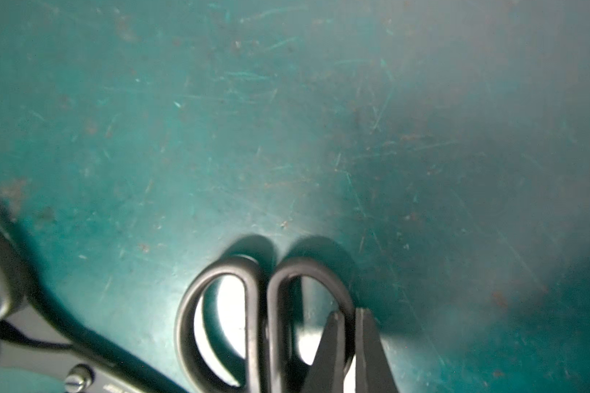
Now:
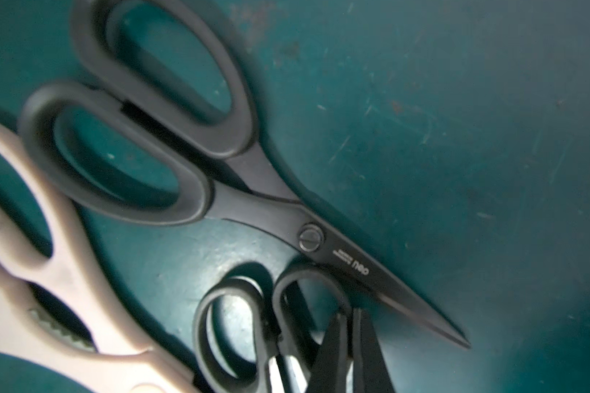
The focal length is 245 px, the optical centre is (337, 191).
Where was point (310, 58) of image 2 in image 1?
[64, 218]
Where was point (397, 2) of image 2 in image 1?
[124, 160]
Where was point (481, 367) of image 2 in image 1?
out of view
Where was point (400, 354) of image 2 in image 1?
out of view
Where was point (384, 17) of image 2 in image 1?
[116, 174]
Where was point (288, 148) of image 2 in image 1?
[63, 294]
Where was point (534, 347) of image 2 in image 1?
out of view
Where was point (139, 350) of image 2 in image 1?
out of view
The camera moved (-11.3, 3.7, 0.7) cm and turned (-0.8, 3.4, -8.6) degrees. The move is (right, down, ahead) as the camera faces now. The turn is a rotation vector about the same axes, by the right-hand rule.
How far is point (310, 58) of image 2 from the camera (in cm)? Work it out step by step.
Same point in image 1: (64, 218)
Lens distortion: small, but non-square pixels can throw off triangulation
Estimated depth: about 9.0 cm
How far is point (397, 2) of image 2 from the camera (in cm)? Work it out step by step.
Same point in image 1: (124, 160)
Lens distortion: small, but non-square pixels can throw off triangulation
Estimated depth: about 8.8 cm
